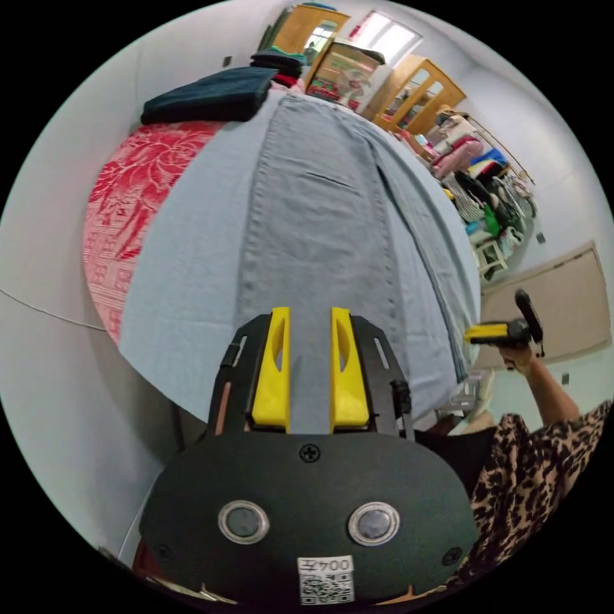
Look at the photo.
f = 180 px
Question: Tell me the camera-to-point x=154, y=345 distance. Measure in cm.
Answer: 16.4 centimeters from the camera.

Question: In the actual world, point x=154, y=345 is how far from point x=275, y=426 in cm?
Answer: About 19.8 centimeters, straight-line.

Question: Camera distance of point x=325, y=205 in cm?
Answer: Maybe 29.7 centimeters.

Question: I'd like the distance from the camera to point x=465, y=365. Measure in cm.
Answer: Roughly 35.5 centimeters from the viewpoint.

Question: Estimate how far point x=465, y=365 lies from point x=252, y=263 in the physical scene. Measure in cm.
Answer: The distance is about 54.0 centimeters.

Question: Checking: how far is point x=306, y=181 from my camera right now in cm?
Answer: Roughly 29.6 centimeters from the viewpoint.

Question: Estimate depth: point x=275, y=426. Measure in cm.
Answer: Approximately 6.2 centimeters.

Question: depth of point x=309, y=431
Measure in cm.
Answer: About 20.2 centimeters.

